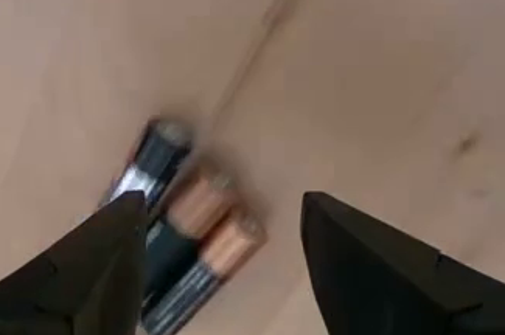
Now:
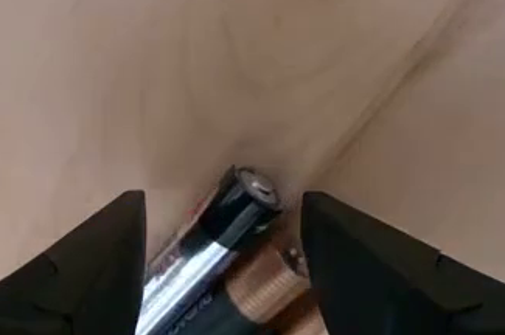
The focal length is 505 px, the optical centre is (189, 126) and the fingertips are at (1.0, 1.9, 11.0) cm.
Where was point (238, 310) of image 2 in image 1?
[177, 230]
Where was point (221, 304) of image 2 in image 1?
[166, 228]
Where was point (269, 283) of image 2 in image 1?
[200, 205]
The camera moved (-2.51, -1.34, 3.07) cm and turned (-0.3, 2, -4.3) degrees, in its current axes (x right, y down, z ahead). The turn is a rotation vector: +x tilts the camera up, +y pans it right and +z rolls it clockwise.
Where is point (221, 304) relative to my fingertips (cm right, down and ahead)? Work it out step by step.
Match in image 1: (166, 228)
Lens distortion: small
Corrected for the turn = (166, 228) rotated by (0.3, -2, 4.3) degrees = (141, 223)
Parallax in y = 223 − 304 = -81 px
Pixels from centre = 223 − 126 = 97 px
Depth = (focal length × move down − pixels from centre × move ahead) / parallax = (505 × (-1.34) − 97 × 3.07) / (-81) = (-676.7 − 297.79) / (-81) = -974.49 / (-81) = 12.0 cm
Right of the camera = (x − centre x) × depth / focal length = (221 − 189) × 12.0 / 505 = 0.8 cm
Down from the camera = (y − centre y) × depth / focal length = (304 − 126) × 12.0 / 505 = 4.2 cm
From the fingertips = (right, down, depth) − fingertips = (0.8, 4.2, 12.0) − (1.0, 1.9, 11.0) = (-0.2, 2.3, 1.0) cm
Would the fingertips close on that exact spot? no
